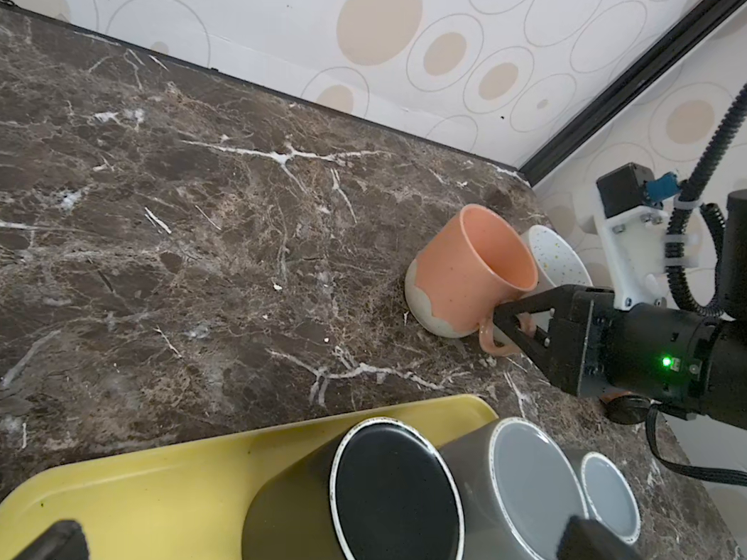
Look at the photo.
**For someone opposite the camera, to bring the orange mug at pixel (471, 271) closer to the black mug at pixel (353, 531), should I say move it to your right or left?
A: right
B: left**
A

**Calling sorted(objects, key=lambda o: o.y) on pixel coordinates with y pointing down, which is last, the black mug at pixel (353, 531) or the orange mug at pixel (471, 271)?
A: the orange mug
B: the black mug**
B

**If the photo is rotated 180 degrees, on which side of the black mug at pixel (353, 531) does the orange mug at pixel (471, 271) appear, left or right?
A: left
B: right**
A

**Would the black mug at pixel (353, 531) need a longer hook than the orange mug at pixel (471, 271) to pull it in to the camera?
A: no
B: yes**
A

